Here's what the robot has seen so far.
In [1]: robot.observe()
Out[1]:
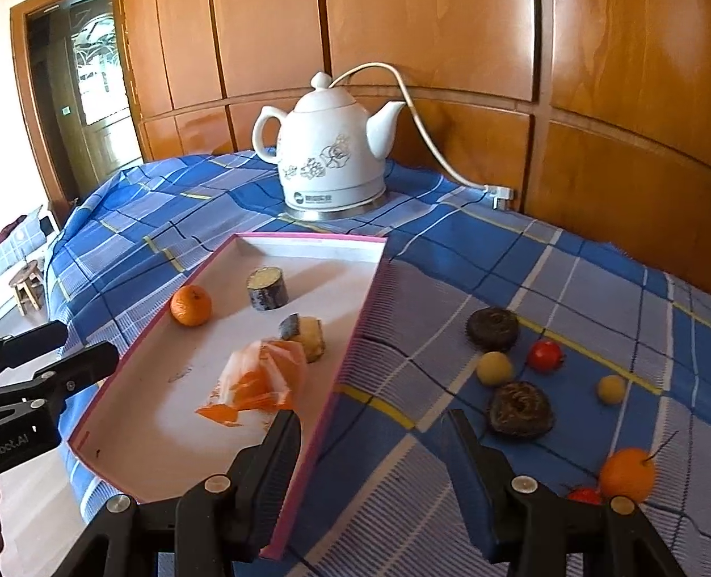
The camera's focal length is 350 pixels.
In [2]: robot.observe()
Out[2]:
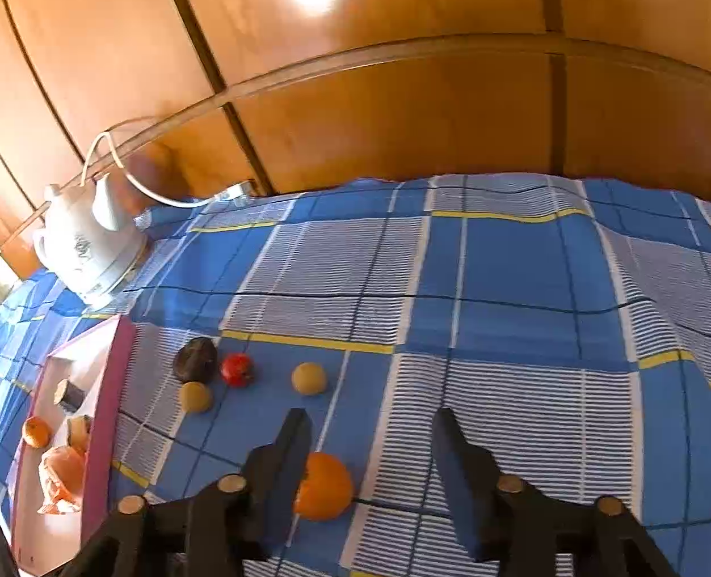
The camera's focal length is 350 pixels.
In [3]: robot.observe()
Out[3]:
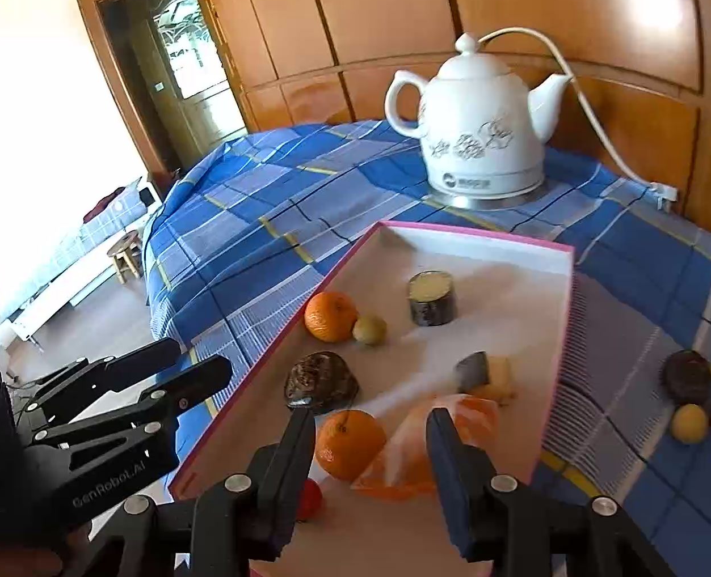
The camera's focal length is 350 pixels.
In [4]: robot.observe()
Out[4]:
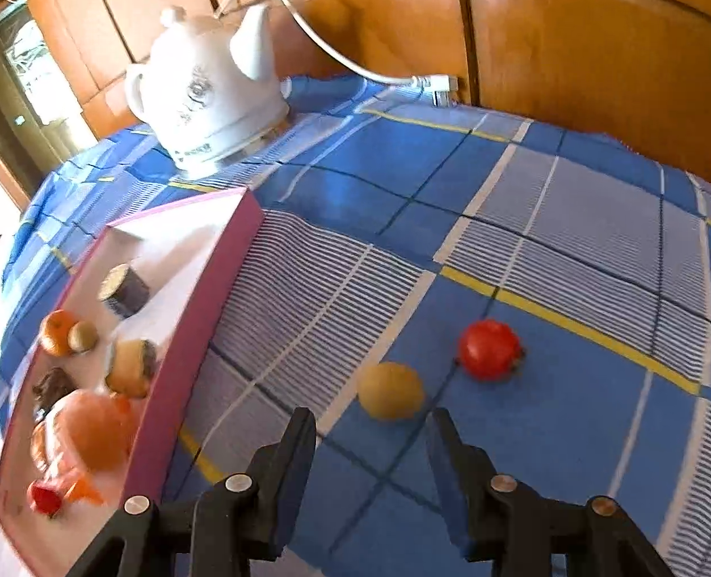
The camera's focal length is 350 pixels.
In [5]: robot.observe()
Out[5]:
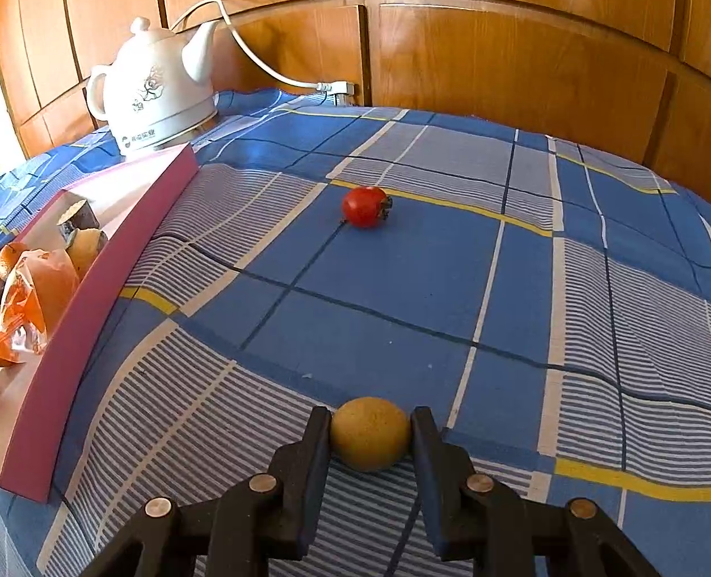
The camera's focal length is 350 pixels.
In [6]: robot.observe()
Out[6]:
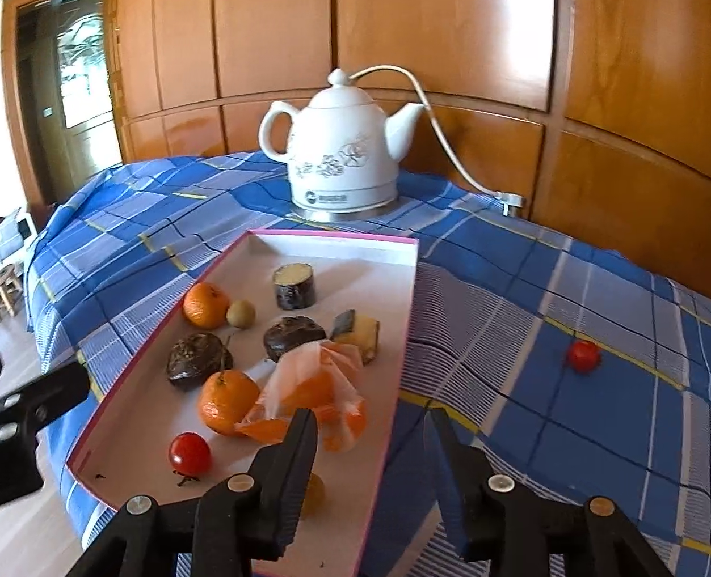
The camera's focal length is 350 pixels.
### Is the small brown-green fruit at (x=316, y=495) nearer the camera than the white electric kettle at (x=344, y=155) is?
yes

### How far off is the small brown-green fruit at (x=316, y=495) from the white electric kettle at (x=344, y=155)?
360 mm

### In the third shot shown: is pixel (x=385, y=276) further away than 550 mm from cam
no

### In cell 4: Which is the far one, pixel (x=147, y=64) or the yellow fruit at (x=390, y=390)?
pixel (x=147, y=64)

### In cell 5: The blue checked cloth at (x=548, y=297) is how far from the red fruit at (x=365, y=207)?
116 mm

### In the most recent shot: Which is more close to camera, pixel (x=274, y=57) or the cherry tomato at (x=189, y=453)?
the cherry tomato at (x=189, y=453)

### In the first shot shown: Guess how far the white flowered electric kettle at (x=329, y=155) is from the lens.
414 mm

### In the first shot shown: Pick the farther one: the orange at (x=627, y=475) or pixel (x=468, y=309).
pixel (x=468, y=309)

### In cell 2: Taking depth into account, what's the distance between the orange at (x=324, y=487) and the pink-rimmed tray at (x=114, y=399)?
249 mm

